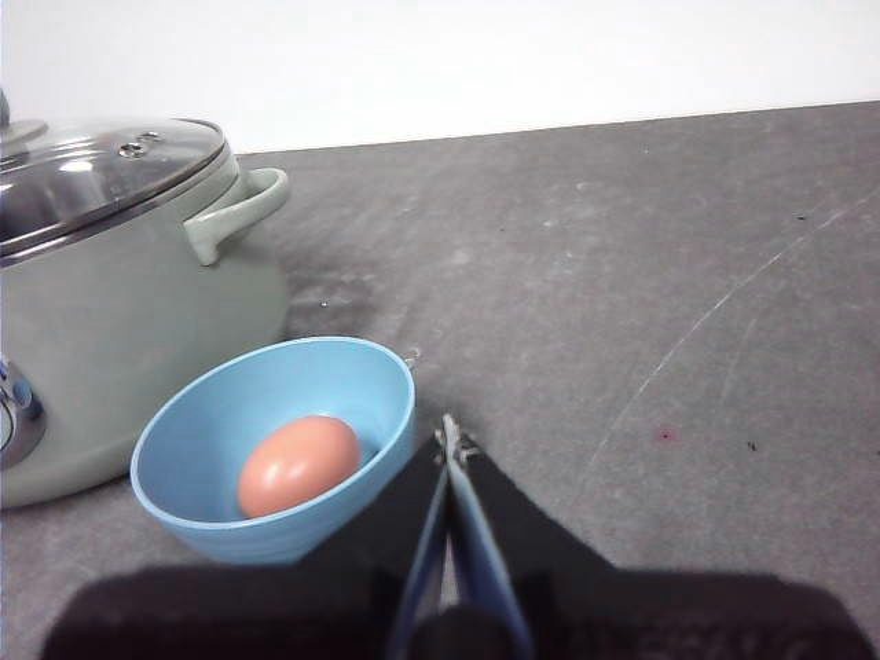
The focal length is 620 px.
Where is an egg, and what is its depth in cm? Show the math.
Position in the image: (310, 454)
Edge pixels: (237, 491), (353, 433)
Size in the image = sqrt((353 - 237)^2 + (491 - 433)^2) = 130 px
Real size ≈ 5.5 cm
Depth = focal length * real size / size in the image = 620 * 5.5 / 130 = 26.2 cm
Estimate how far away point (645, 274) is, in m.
0.423
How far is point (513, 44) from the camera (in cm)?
70.3
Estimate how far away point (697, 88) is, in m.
0.681
